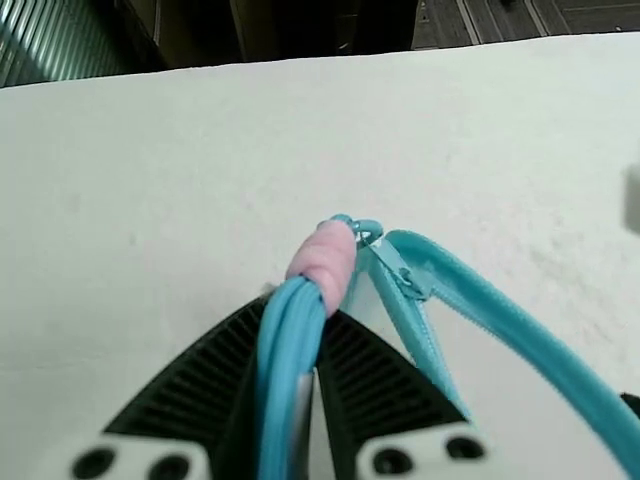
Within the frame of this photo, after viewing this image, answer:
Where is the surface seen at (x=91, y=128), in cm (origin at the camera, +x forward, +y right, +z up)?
(50.9, -25.6, 12.3)

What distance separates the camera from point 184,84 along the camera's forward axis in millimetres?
535

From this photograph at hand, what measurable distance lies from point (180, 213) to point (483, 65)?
37.2cm

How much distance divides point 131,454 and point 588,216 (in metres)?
0.43

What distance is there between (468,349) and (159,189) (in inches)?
12.85

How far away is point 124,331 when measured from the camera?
381 millimetres

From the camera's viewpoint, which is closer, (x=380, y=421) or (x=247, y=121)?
(x=380, y=421)

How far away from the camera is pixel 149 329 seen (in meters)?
0.38

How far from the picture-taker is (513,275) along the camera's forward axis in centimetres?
38.1

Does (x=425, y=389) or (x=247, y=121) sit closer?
(x=425, y=389)

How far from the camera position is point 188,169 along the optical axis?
1.538 feet

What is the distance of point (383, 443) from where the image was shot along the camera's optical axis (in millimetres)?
77

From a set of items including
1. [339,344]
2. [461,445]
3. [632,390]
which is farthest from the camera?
[632,390]

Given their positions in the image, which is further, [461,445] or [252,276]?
[252,276]

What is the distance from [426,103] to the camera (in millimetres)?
492

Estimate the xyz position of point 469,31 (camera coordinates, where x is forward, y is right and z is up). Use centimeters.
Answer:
(173.9, 57.2, 79.3)

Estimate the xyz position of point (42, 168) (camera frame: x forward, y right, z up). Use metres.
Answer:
(0.485, -0.297, 0.075)

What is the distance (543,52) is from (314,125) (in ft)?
0.91

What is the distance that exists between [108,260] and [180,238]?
0.07 meters

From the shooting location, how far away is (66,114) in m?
0.53

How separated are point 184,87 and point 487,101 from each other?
13.50 inches

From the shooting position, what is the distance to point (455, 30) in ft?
5.74

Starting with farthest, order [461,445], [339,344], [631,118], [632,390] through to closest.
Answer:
1. [631,118]
2. [632,390]
3. [339,344]
4. [461,445]
